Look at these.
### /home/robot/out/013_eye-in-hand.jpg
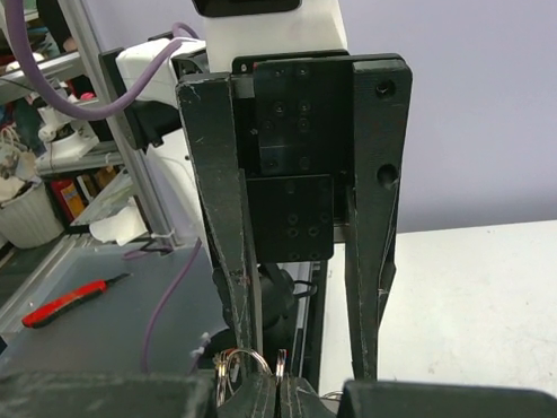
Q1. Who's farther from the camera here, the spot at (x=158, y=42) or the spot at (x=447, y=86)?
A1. The spot at (x=447, y=86)

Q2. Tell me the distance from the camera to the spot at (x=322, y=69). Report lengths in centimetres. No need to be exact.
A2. 16 cm

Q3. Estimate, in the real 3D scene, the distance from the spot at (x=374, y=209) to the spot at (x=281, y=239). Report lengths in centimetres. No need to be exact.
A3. 4 cm

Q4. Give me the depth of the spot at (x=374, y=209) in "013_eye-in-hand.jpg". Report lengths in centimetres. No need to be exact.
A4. 16 cm

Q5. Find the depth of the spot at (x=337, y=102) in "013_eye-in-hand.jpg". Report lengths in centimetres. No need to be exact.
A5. 17 cm

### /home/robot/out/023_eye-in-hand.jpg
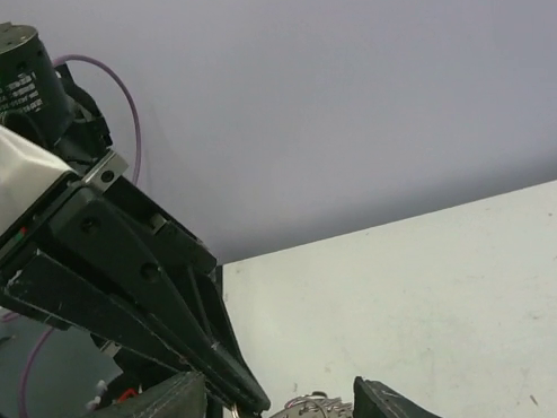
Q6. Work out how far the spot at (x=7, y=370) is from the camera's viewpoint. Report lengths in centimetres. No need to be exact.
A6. 70 cm

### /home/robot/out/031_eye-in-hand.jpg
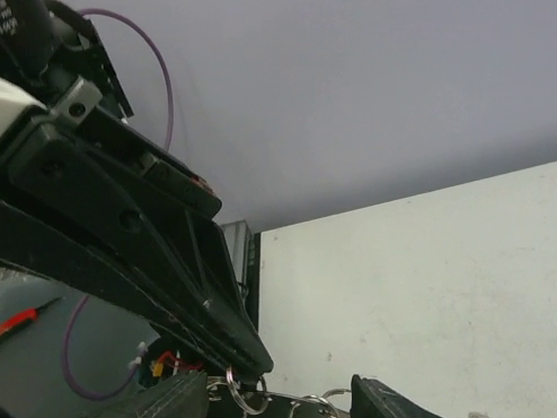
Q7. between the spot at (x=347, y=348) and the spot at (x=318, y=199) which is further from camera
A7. The spot at (x=318, y=199)

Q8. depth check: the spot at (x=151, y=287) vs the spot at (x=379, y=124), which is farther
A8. The spot at (x=379, y=124)

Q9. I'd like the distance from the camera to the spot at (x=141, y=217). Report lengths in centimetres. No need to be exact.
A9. 16 cm

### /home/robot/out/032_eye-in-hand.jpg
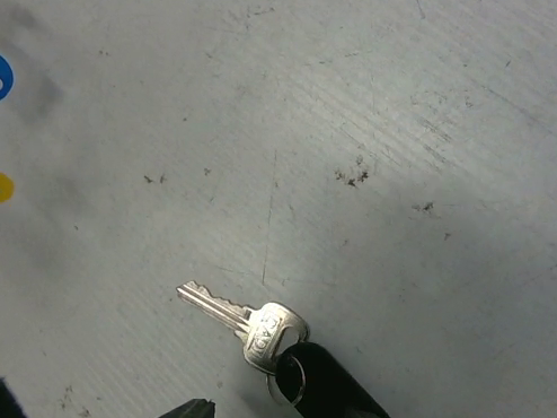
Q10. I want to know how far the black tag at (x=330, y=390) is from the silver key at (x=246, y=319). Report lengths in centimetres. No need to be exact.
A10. 4 cm

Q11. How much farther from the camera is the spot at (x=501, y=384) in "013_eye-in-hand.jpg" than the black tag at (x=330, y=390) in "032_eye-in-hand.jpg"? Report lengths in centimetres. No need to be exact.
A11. 37 cm

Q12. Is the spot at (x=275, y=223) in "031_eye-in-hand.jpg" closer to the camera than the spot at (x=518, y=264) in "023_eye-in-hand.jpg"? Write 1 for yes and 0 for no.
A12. 0

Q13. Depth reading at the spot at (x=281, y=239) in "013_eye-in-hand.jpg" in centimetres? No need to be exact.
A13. 19 cm

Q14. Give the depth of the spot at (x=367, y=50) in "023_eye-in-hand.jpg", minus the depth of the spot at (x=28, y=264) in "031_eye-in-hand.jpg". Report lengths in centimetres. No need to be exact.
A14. 56 cm

